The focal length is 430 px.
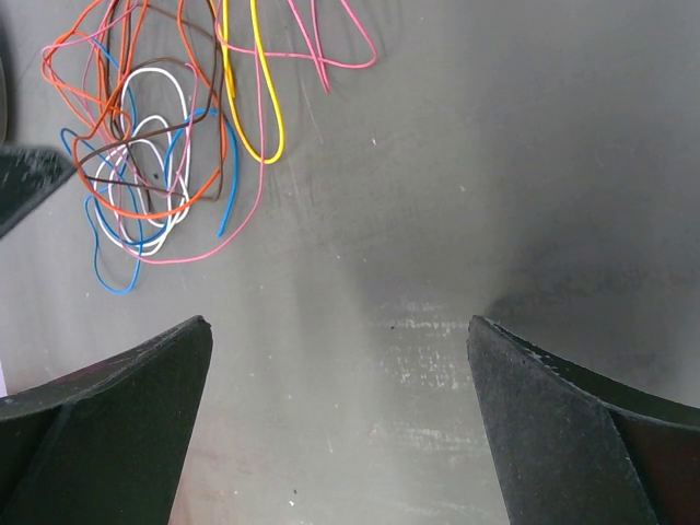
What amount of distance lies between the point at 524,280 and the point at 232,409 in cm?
19.7

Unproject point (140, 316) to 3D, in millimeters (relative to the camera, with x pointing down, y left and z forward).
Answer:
(39, 161, 328)

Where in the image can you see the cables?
[141,153]

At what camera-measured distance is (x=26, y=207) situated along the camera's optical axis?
0.555ft

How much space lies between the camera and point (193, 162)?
0.258 metres

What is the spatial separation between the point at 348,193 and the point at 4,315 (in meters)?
0.667

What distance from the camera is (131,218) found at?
0.317 meters

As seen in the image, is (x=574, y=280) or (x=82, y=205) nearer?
(x=574, y=280)

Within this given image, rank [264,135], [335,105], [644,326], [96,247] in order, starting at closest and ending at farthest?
1. [644,326]
2. [335,105]
3. [264,135]
4. [96,247]

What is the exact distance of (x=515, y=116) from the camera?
5.40 inches

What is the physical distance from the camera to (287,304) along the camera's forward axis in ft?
0.719

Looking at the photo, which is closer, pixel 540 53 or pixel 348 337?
pixel 540 53

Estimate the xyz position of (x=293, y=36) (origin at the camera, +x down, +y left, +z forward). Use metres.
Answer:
(-0.105, 0.026, 0.194)

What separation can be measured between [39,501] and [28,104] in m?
0.504

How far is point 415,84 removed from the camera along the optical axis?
15.9 centimetres

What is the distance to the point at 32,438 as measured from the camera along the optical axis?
0.063m

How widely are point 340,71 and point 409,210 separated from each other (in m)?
0.068

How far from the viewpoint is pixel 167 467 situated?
0.366ft
